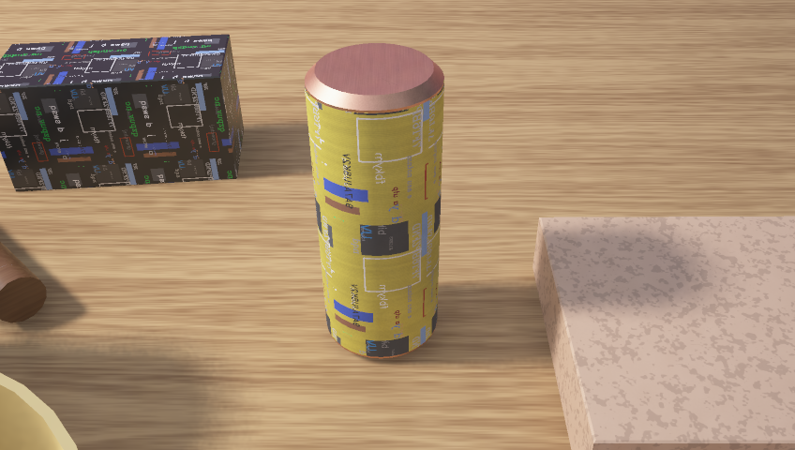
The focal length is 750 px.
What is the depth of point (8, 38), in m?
0.642
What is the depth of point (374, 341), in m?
0.332
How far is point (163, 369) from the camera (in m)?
0.339
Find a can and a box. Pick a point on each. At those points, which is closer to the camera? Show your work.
Can: at (378, 193), depth ≈ 28.4 cm
Box: at (119, 112), depth ≈ 42.9 cm
Comparison: 28.4 < 42.9
Answer: can
